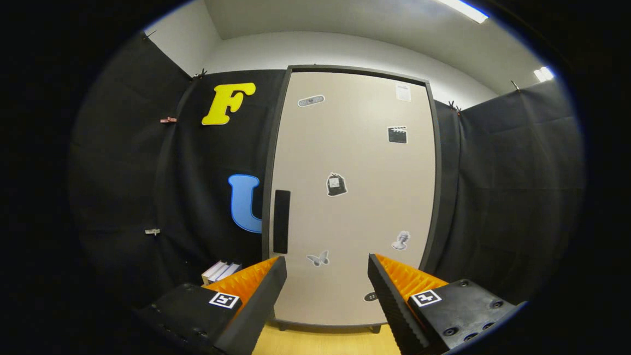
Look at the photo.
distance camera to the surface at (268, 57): 90.6 centimetres
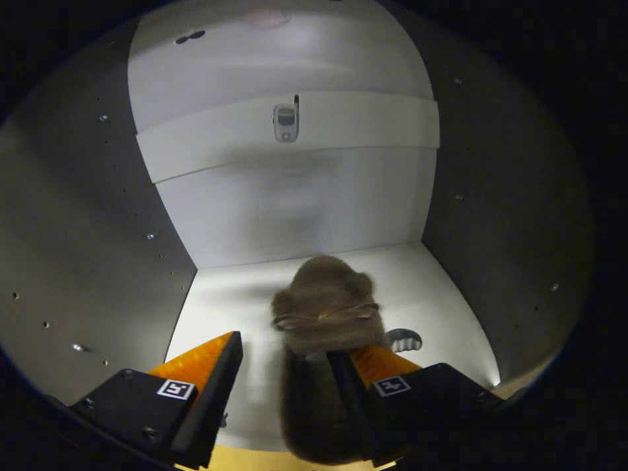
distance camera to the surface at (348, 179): 24.3 centimetres
